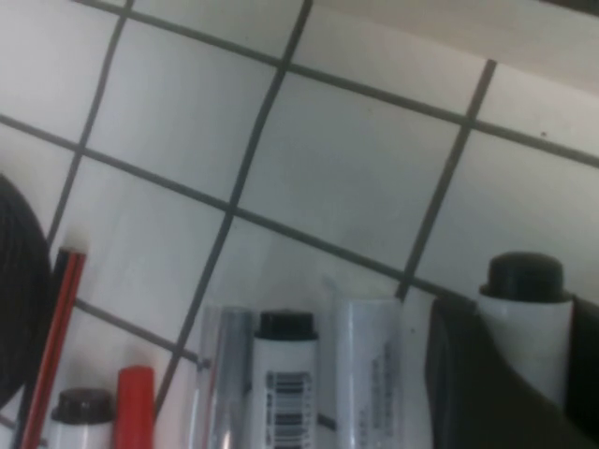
For the log: distance between the spot at 152,127 and the marker located at 525,313? Answer in cm. -> 11
Determine whether the spot at 152,127 or the marker located at 525,313 is closer to the camera. -> marker located at 525,313
Depth reading at the spot at 110,197? Answer in cm. -> 17
Distance from camera: which is greater, the spot at 556,423 or the spot at 26,332? -> spot at 26,332
I need the actual distance from the spot at 570,282 to the spot at 556,423, not the on-screen one. Answer in cm. -> 7
